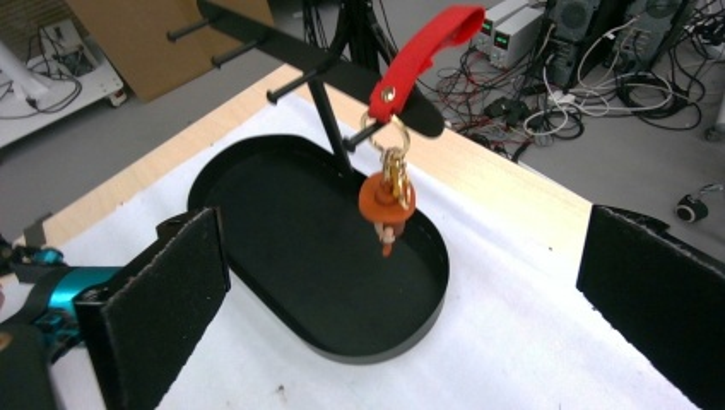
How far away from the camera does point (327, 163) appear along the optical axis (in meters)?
0.423

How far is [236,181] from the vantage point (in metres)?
0.433

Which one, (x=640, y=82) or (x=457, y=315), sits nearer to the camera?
(x=457, y=315)

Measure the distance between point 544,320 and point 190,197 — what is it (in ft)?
1.173

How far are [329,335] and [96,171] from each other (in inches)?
59.32

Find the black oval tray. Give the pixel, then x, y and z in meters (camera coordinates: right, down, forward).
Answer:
(257,212), at (-0.114, 0.009, 0.403)

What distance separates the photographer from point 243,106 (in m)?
0.544

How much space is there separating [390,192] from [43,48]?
2.122 m

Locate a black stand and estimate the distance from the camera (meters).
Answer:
(330, 117), 0.293 meters

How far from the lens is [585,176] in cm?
113.1

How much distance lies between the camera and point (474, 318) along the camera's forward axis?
1.006 ft

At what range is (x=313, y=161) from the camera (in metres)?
0.433

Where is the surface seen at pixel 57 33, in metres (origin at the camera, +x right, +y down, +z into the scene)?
(-1.371, -0.770, 1.661)

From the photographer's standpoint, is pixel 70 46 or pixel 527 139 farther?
pixel 70 46

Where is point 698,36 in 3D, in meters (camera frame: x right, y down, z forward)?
(1.241, -0.620, 1.368)

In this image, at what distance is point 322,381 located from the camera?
0.965ft

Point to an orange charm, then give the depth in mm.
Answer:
[387,202], 225 mm

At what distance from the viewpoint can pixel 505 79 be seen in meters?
1.423

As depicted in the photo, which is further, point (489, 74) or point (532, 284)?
point (489, 74)

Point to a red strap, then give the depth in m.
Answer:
[431,40], 0.193 m

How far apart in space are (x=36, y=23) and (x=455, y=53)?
6.481 feet
